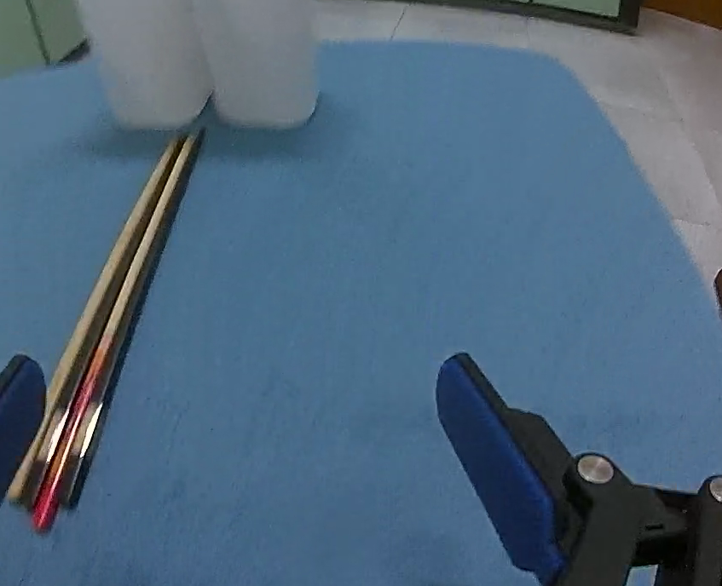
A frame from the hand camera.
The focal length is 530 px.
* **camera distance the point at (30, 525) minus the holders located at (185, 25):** -4.7 inches.
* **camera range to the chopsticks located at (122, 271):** 8.8 inches.
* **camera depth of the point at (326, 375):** 7.7 inches.
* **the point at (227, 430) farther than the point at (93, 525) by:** 1.2 inches.
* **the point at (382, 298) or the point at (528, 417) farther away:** The point at (382, 298).
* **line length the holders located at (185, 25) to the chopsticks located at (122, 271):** 6.0 inches.
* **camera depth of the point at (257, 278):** 8.9 inches.
